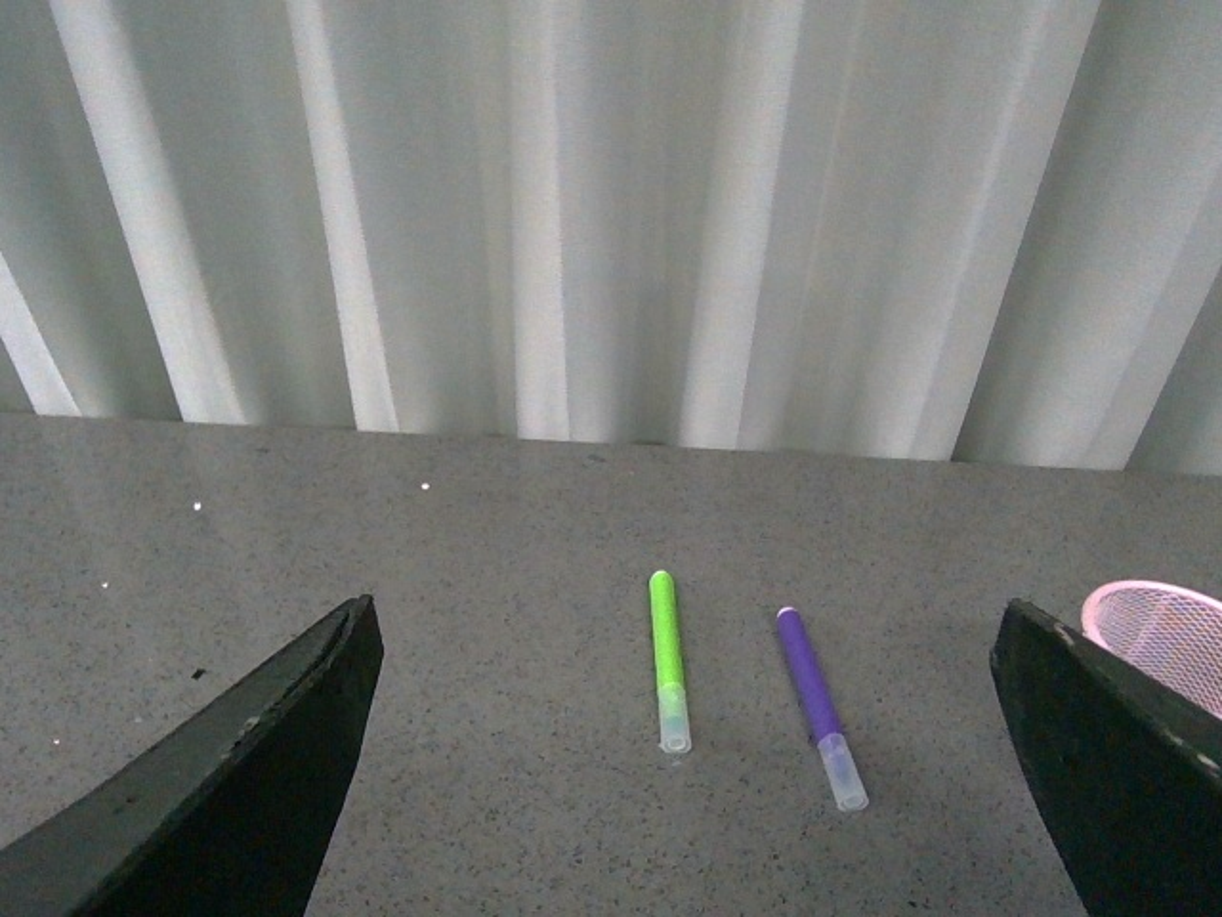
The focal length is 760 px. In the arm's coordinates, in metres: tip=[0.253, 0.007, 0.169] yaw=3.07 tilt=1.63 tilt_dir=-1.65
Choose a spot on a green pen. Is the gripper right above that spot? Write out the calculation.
Green pen: at (669, 660)
Spot straight below the gripper: below the image
Gap right in the image ≈ 0.034 m
Gap up in the image ≈ 0.267 m
Image right, in the arm's axes = (cos(yaw), sin(yaw)) = (cos(3.07), sin(3.07)) = (-0.997, 0.072)
Image up, in the arm's axes = (-sin(yaw), cos(yaw)) = (-0.072, -0.997)
Move = gap right × image right + gap up × image up = 0.034 × (-0.997, 0.072) + 0.267 × (-0.072, -0.997) = (-0.053, -0.264) m
Goal = tip + move = (0.253, 0.007) + (-0.053, -0.264) = (0.200, -0.257) m
Length of the move = √((-0.053)² + (-0.264)²) = 0.269 m
Lined up (within 0.02 m)? 0.269 ≥ 0.02, so no
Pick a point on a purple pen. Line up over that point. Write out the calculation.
Purple pen: at (804, 663)
Spot straight below the gripper: below the image
Gap right in the image ≈ 0.114 m
Gap up in the image ≈ 0.267 m
Image right, in the arm's axes = (cos(yaw), sin(yaw)) = (cos(3.07), sin(3.07)) = (-0.997, 0.072)
Image up, in the arm's axes = (-sin(yaw), cos(yaw)) = (-0.072, -0.997)
Move = gap right × image right + gap up × image up = 0.114 × (-0.997, 0.072) + 0.267 × (-0.072, -0.997) = (-0.133, -0.258) m
Goal = tip + move = (0.253, 0.007) + (-0.133, -0.258) = (0.120, -0.251) m
Length of the move = √((-0.133)² + (-0.258)²) = 0.290 m
Lined up before the move (within 0.02 m)? 0.290 ≥ 0.02, so no
